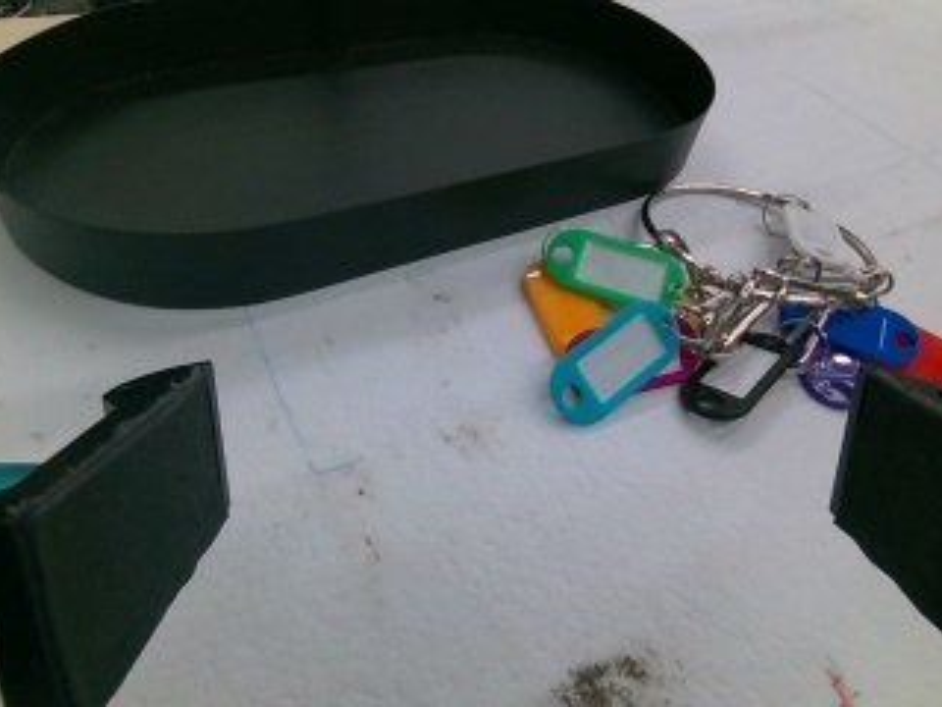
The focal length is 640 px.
the blue tag at (628, 352) width across = 2.1 cm
closest between the black tray and the blue tag at (628, 352) = the blue tag
spatial distance the blue tag at (628, 352) to the black tray at (234, 154) = 17.1 cm
